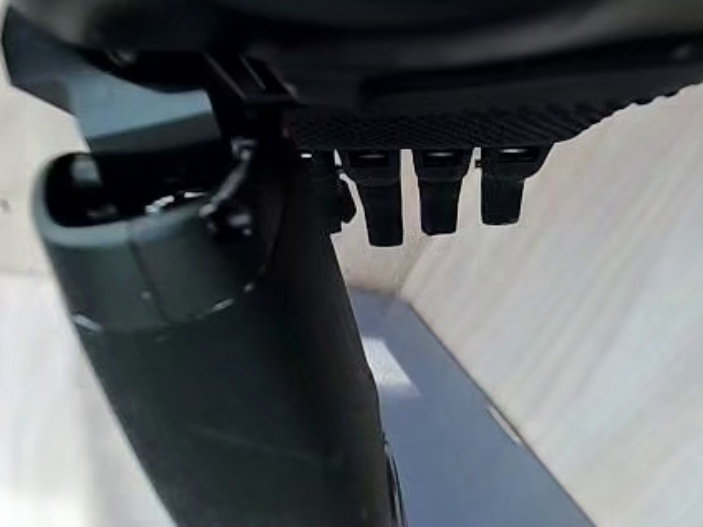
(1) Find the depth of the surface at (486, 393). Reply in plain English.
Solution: Depth: 15.9 in.
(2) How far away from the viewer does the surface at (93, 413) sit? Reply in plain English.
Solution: Around 11.6 in.
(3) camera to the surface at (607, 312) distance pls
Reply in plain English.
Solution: The camera is 12.9 in from the surface at (607, 312).
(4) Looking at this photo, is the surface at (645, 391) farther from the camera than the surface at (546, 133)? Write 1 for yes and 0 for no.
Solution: 1
